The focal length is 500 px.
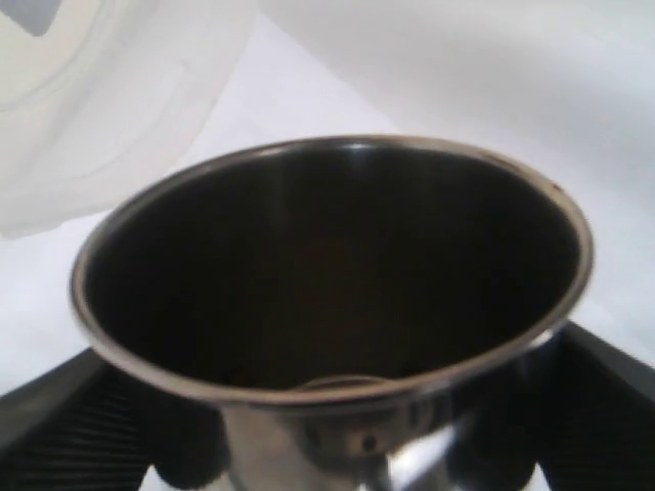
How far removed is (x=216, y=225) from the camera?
0.121m

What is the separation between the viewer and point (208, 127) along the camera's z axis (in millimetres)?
358

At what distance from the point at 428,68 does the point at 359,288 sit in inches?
9.83

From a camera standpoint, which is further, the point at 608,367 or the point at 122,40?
the point at 122,40

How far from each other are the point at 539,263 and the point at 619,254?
10.35 inches

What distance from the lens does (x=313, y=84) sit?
1.153ft

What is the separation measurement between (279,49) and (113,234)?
11.03 inches

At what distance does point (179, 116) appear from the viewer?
361 mm

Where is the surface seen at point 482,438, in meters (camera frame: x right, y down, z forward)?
(0.019, 0.026, 0.063)

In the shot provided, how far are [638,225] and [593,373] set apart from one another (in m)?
0.288

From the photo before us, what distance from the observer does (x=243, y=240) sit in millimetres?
125

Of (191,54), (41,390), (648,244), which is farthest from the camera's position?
(191,54)

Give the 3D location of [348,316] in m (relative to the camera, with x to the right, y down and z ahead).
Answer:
(0.006, 0.025, 0.140)

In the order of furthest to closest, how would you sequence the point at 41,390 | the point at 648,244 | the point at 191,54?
1. the point at 191,54
2. the point at 648,244
3. the point at 41,390

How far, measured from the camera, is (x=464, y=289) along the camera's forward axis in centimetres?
12.7

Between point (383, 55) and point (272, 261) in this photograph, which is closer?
point (272, 261)

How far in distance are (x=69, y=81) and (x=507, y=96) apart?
0.302 meters

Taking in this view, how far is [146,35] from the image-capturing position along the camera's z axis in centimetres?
36.7

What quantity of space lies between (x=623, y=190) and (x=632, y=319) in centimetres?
8.2

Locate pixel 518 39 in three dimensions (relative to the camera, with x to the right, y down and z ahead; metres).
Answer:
(0.129, -0.125, 0.342)

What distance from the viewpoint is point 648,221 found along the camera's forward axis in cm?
32.1

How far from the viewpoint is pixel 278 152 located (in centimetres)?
12.5

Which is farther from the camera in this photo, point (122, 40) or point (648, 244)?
point (122, 40)
